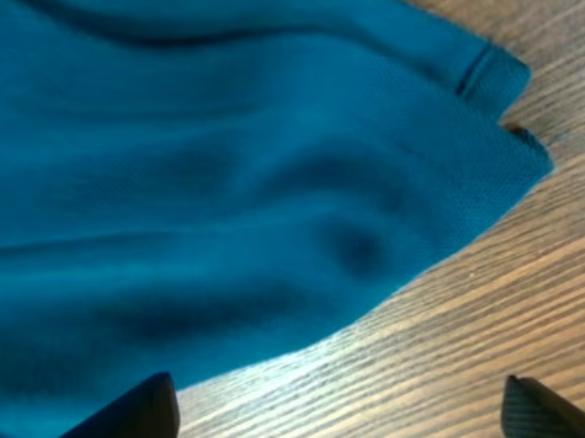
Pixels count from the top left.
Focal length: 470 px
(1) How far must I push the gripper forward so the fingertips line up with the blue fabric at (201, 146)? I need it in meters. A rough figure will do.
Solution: Looks like 0.05 m.
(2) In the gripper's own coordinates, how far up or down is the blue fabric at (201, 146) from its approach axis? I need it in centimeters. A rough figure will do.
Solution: Shift 4 cm up.
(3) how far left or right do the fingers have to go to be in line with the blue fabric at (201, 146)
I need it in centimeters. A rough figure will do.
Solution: 4 cm to the left, roughly.
